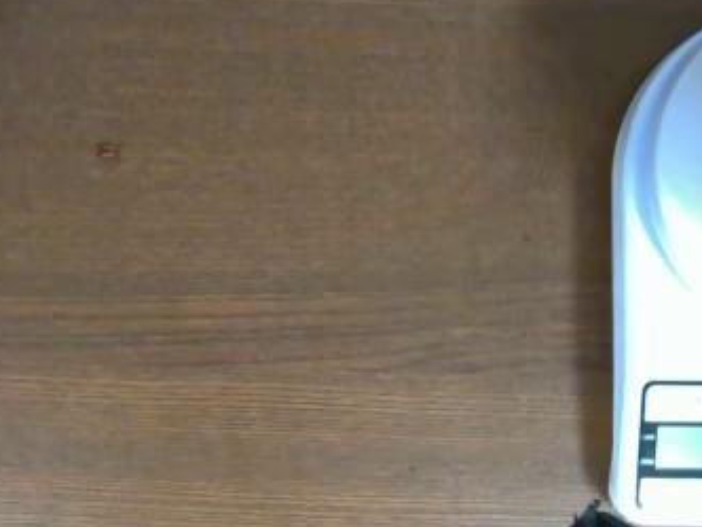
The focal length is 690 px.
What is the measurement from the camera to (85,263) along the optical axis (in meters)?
0.300

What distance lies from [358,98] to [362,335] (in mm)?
109

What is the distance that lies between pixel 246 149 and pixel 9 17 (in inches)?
5.05

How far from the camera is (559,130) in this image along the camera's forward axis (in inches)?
13.17

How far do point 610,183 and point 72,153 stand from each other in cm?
24.7

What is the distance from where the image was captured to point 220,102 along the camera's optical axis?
12.47 inches

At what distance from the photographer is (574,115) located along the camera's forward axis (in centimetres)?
33.6

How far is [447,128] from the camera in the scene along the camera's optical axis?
1.077 ft

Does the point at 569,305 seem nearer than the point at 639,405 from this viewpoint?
No

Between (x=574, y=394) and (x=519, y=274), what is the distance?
59 millimetres

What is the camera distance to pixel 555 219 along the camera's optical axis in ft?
1.081

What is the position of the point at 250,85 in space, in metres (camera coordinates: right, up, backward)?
(-0.047, 0.082, -0.319)

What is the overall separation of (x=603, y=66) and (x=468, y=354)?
0.486 ft

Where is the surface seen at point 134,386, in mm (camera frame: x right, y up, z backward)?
(-98, -55, -297)

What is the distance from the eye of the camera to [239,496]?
29.8cm

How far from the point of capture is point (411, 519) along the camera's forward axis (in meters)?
0.306

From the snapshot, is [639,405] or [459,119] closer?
[639,405]

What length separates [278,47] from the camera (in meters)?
0.323

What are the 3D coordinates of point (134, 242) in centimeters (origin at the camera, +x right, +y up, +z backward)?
(-9.9, 1.0, -30.4)

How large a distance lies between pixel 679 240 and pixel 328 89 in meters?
0.161

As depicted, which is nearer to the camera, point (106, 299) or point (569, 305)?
point (106, 299)
